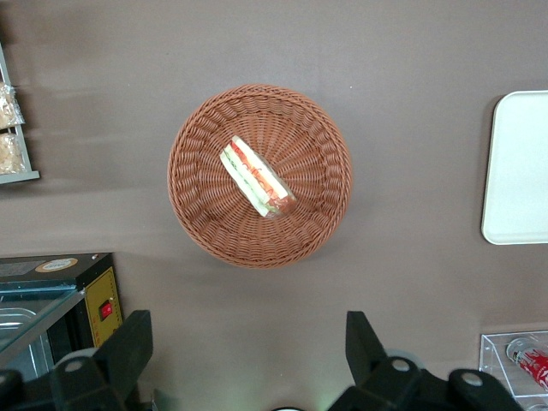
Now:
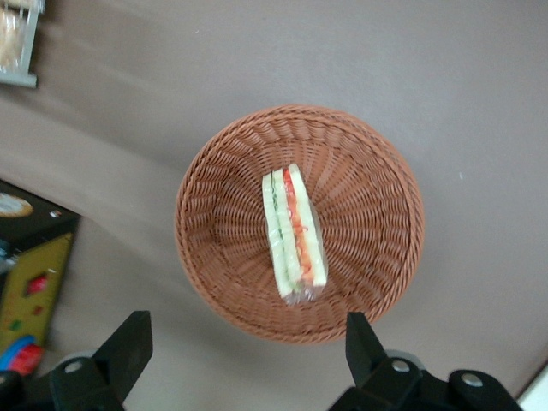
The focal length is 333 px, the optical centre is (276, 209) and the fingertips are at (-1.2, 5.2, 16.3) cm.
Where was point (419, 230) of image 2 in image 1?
[337, 134]
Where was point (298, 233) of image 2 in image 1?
[256, 174]
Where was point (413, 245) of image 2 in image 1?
[339, 146]
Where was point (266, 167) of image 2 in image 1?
[219, 149]
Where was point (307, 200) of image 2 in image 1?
[254, 153]
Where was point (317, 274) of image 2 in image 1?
[279, 191]
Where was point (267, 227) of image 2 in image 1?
[237, 185]
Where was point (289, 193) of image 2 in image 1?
[240, 154]
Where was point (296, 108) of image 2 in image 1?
[215, 97]
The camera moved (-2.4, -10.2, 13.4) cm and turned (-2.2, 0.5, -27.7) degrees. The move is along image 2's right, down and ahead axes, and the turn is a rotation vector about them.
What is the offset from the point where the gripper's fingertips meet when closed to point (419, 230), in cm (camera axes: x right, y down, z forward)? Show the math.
Same point in image 1: (337, 134)
Lens distortion: small
Corrected for the turn = (337, 134) rotated by (2.2, -0.5, 27.7) degrees = (366, 158)
Parallax in y = 158 - 230 = -72 px
Pixels from centre = 158 - 209 = -51 px
Depth = (focal length · move down - pixels from centre · move ahead) / parallax = (333 · (-10.2) - (-51) · 13.4) / (-72) = (-3396.6 - (-683.4)) / (-72) = -2713.2 / (-72) = 37.7 cm
Right of the camera ≈ 16.4 cm
Down from the camera ≈ 2.4 cm
Offset = (right, down, depth) - fingertips = (16.4, 2.4, 37.7) - (-1.2, 5.2, 16.3) = (17.6, -2.8, 21.4) cm
Between the fingers? no
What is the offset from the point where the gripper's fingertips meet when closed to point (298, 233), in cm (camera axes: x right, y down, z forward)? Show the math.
Same point in image 1: (256, 174)
Lens distortion: small
Corrected for the turn = (256, 174) rotated by (2.2, -0.5, 27.7) degrees = (275, 155)
Parallax in y = 155 - 233 = -78 px
Pixels from centre = 155 - 209 = -54 px
Depth = (focal length · move down - pixels from centre · move ahead) / parallax = (333 · (-10.2) - (-54) · 13.4) / (-78) = (-3396.6 - (-723.6)) / (-78) = -2673 / (-78) = 34.3 cm
Right of the camera = (x - centre x) · depth / focal length = (298 - 276) · 34.3 / 333 = 2.3 cm
Down from the camera = (y - centre y) · depth / focal length = (233 - 209) · 34.3 / 333 = 2.5 cm
Offset = (right, down, depth) - fingertips = (2.3, 2.5, 34.3) - (-1.2, 5.2, 16.3) = (3.5, -2.7, 18.0) cm
Between the fingers? no
